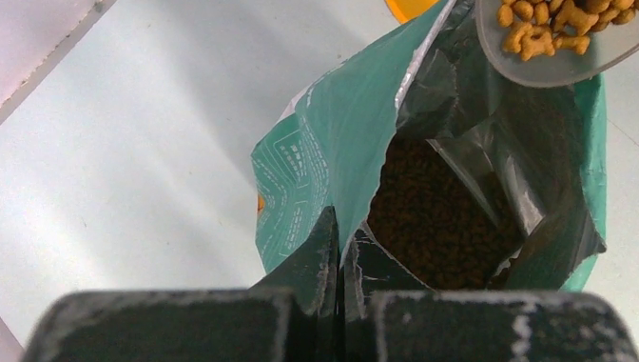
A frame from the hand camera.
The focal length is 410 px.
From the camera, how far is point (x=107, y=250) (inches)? 20.0 inches
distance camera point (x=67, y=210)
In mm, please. 522 millimeters
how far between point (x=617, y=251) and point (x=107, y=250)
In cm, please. 56.0 centimeters
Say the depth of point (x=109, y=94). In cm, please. 50.9 centimeters
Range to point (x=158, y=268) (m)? 0.494 meters
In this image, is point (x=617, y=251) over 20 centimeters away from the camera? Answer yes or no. yes
